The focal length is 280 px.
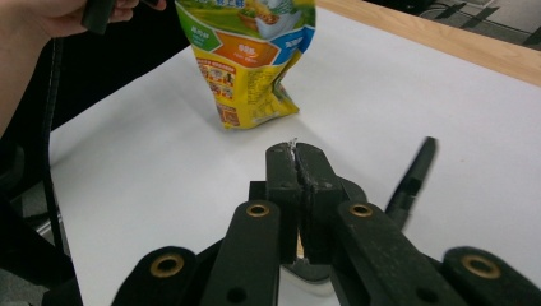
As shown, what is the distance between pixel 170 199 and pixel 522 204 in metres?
0.34

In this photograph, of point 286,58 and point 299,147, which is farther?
point 286,58

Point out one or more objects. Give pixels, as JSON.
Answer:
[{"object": "black bar", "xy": [415, 179]}]

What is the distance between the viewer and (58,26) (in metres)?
0.32

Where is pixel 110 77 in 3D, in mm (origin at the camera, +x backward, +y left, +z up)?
(-492, 285, 135)

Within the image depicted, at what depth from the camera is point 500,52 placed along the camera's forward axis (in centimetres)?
36.0

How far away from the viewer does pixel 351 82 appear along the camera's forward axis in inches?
14.32

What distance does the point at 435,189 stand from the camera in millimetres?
258

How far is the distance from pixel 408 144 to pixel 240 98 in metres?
0.18

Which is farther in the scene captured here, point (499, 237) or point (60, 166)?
point (60, 166)

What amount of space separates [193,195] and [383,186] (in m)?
0.21

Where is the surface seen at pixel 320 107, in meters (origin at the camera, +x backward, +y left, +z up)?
(-0.352, -0.064, 0.057)

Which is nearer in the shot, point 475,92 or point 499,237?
point 499,237

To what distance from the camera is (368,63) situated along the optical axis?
1.237 feet

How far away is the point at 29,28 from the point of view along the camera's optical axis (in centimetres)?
31.1

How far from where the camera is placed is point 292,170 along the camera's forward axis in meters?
0.09

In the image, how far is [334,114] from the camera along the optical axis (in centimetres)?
34.0

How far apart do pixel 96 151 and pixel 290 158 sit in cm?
40.3
